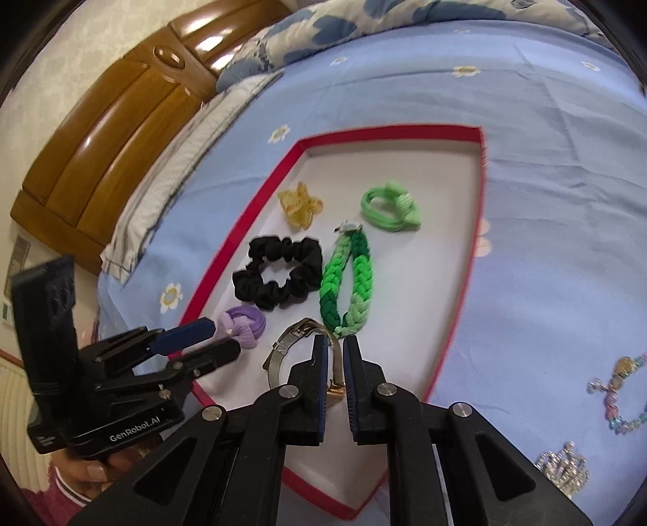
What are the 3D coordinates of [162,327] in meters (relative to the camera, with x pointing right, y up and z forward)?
(-0.210, -0.062, 0.260)

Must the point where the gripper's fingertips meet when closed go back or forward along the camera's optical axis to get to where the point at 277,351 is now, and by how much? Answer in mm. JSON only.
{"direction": "forward", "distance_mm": 41}

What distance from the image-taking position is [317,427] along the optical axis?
0.225 ft

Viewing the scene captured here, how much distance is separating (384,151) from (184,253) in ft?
0.996

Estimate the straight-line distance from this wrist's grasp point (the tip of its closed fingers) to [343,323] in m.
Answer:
0.029

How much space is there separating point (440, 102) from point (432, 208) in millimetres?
174

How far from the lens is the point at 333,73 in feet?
1.309

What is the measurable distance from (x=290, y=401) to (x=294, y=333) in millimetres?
99

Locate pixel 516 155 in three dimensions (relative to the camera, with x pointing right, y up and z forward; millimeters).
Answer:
(165, 107, 153)

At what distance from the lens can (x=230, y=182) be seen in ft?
1.173

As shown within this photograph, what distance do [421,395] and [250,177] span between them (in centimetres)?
33.8

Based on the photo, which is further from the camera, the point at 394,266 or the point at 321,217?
the point at 321,217

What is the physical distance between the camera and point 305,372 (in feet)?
0.311

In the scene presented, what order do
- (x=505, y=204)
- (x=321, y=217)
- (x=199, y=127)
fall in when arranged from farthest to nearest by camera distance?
(x=199, y=127), (x=321, y=217), (x=505, y=204)

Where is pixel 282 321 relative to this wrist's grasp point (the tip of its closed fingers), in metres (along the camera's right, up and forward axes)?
(-0.036, 0.004, 0.057)

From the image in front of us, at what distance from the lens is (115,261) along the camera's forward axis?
47.3cm

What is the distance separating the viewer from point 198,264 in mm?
290

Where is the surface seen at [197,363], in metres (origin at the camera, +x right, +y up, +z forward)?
(-0.081, -0.053, 0.133)

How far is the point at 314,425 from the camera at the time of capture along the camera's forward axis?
2.72 inches

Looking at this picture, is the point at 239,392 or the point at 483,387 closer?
the point at 483,387

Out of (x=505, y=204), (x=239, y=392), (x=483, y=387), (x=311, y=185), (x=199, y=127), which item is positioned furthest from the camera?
(x=199, y=127)

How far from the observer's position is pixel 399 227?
0.174m

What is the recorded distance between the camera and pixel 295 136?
329mm

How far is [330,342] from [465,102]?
0.968 feet

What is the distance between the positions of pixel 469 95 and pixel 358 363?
0.320 metres

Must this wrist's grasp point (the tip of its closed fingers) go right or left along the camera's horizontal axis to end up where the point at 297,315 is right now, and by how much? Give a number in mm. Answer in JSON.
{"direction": "left", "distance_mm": 24}

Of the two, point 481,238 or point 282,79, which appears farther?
point 282,79
